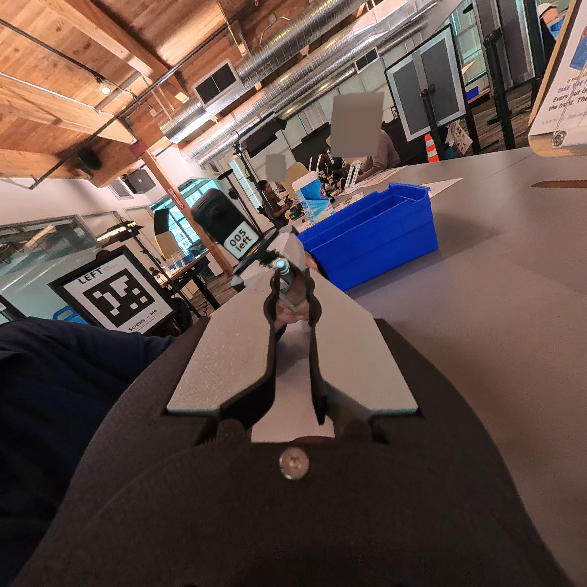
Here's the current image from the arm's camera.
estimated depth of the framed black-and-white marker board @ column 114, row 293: 83.9 centimetres
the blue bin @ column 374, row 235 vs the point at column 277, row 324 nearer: The point at column 277, row 324
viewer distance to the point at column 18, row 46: 242.1 centimetres
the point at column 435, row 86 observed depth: 102.2 centimetres
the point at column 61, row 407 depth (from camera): 31.4 centimetres
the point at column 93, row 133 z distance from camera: 360.6 centimetres
